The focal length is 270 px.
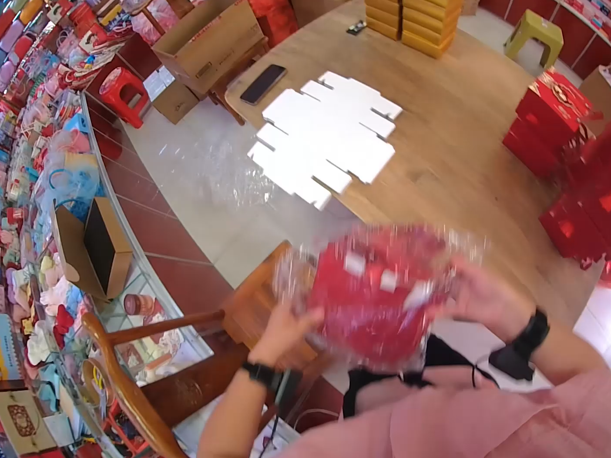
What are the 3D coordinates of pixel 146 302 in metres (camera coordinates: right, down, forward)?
(-0.609, 0.271, 0.851)

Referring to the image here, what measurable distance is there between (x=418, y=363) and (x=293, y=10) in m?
2.10

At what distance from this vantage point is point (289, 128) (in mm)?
666

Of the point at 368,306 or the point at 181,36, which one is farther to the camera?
the point at 181,36

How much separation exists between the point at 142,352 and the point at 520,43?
9.192 ft

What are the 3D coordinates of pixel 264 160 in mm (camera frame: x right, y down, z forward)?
(-107, -175, 669)

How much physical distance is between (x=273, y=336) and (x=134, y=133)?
2.36 m

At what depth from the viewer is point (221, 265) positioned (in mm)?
1459

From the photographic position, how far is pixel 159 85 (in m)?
1.52

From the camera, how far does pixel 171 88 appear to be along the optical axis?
1.63 m

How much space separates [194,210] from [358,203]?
1207 mm

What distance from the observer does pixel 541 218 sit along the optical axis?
479 millimetres

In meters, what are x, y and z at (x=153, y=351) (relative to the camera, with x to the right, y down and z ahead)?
(-0.608, 0.467, 0.842)

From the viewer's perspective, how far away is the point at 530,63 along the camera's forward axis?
3.558ft

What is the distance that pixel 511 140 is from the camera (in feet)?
1.67

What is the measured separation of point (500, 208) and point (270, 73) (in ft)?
2.53

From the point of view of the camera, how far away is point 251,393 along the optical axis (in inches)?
13.53

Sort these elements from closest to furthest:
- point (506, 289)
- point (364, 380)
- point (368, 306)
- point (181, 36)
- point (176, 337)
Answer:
point (506, 289) < point (368, 306) < point (364, 380) < point (176, 337) < point (181, 36)

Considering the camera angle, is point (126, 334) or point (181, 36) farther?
point (181, 36)

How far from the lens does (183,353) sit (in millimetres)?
822

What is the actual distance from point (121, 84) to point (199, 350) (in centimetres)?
211.8

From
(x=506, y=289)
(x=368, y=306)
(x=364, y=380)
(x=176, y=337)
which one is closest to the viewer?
(x=506, y=289)

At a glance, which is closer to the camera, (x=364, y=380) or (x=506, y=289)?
(x=506, y=289)
